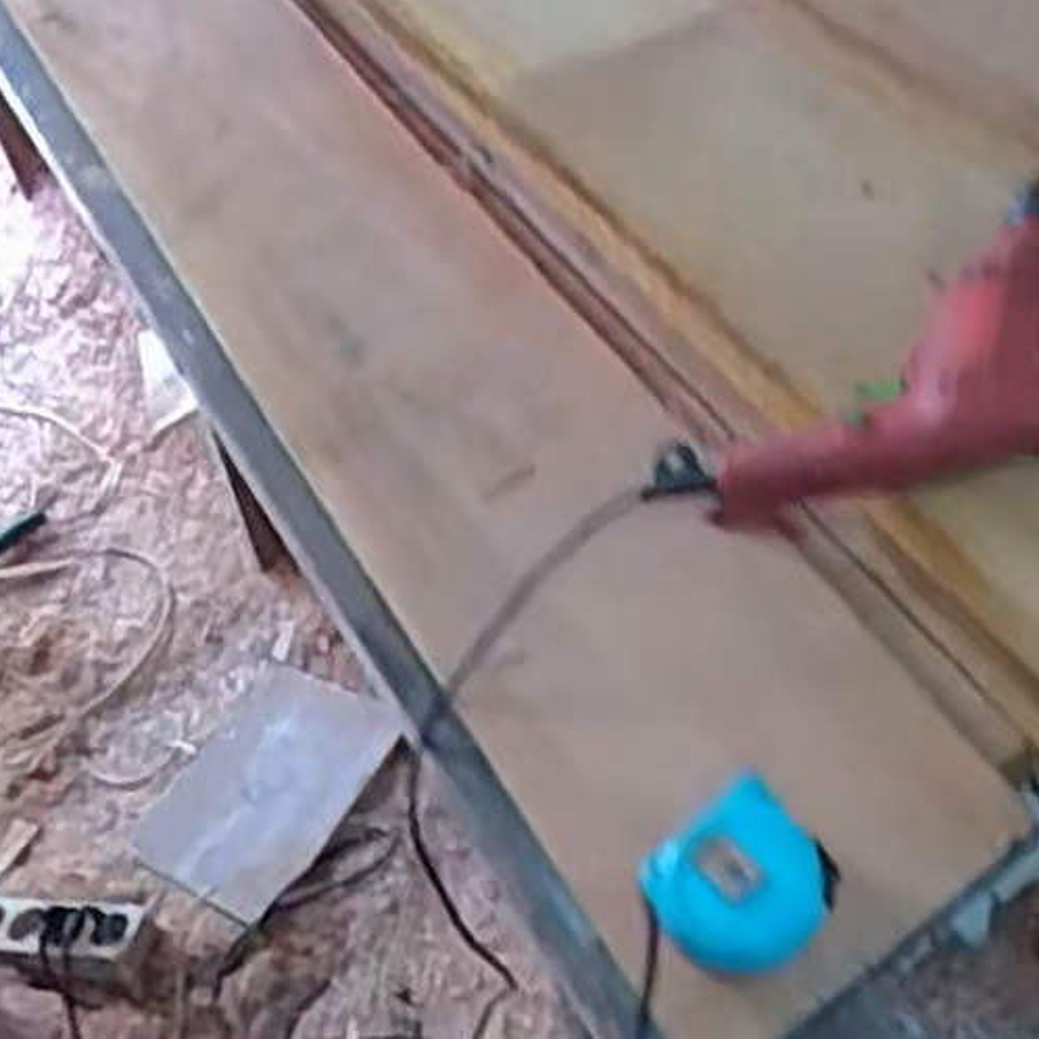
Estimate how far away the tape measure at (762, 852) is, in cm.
69.4
